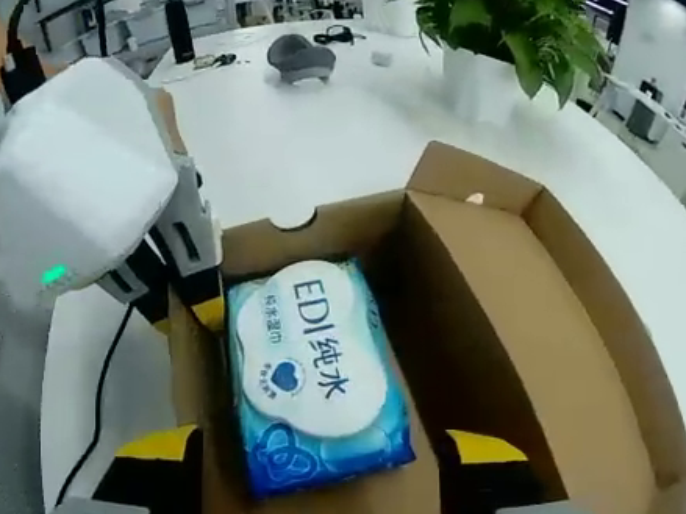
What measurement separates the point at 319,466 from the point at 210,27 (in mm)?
2380

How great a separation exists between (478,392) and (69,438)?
29.8 centimetres

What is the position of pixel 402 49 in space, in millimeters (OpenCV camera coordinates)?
(194, -636, 851)

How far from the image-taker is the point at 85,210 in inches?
2.51

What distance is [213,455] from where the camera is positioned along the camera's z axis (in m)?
0.134

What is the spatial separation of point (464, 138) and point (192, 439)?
0.510 meters

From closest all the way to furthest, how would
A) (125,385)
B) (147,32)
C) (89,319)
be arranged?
(125,385), (89,319), (147,32)

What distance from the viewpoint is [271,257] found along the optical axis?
20.9cm

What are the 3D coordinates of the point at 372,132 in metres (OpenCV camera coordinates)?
(0.045, -0.182, 0.454)

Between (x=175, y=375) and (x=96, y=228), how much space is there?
0.293 ft

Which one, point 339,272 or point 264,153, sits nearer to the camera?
point 339,272

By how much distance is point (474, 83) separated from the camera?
1.523 ft

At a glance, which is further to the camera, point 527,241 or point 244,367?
point 527,241

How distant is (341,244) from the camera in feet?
0.728

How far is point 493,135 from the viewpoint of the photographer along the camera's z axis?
486 millimetres

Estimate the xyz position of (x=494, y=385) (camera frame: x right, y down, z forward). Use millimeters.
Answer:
(79, 63, 146)

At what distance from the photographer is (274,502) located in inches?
6.17

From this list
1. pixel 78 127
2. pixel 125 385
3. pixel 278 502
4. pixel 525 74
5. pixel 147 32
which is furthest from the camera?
pixel 147 32

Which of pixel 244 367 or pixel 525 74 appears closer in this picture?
pixel 244 367

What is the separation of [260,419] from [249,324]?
0.179ft

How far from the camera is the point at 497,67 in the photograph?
1.377ft

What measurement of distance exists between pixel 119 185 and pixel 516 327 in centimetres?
18.3

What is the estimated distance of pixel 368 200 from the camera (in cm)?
20.6
